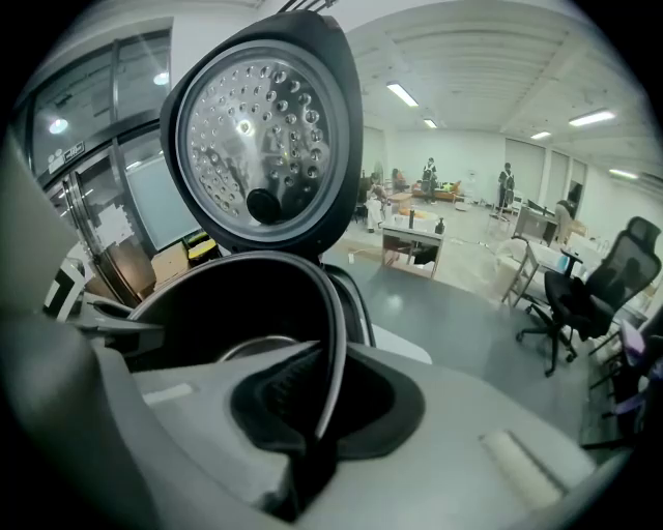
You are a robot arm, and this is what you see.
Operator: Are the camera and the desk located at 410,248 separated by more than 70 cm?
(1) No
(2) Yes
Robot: (2)
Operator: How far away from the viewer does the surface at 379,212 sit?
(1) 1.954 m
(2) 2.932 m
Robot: (2)
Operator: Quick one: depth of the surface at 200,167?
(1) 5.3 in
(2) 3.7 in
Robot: (1)
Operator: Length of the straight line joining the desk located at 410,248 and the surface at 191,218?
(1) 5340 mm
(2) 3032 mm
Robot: (2)
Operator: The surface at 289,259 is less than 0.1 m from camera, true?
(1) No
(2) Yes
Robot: (1)
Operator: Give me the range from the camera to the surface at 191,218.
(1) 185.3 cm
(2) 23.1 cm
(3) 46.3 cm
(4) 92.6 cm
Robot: (1)
